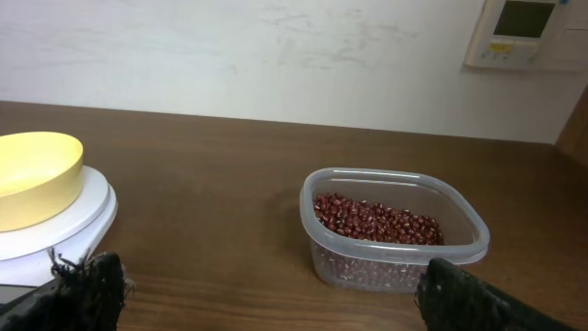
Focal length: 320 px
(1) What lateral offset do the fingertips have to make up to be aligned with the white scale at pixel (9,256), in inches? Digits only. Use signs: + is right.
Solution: -8.9
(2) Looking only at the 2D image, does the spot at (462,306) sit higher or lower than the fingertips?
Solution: lower
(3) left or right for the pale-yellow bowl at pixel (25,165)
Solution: left
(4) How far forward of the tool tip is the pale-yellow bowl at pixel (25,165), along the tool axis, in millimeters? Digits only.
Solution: 223
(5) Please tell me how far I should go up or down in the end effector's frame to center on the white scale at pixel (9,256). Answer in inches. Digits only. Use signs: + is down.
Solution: 4.5
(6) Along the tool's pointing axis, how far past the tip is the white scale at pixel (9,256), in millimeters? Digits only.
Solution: 130
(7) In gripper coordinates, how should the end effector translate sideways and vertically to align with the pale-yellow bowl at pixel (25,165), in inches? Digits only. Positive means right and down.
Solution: [-10.5, 2.9]
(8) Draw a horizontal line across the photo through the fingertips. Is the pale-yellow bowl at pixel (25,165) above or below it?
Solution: above
